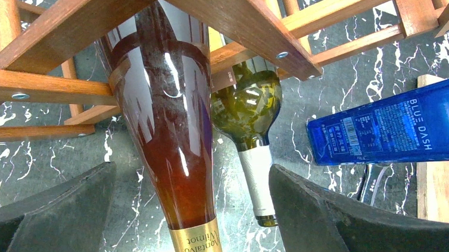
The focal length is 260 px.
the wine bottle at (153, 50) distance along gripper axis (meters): 0.043
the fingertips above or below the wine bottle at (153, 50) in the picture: below
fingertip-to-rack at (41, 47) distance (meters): 0.094
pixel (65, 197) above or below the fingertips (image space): below
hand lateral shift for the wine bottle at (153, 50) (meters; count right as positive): -0.020
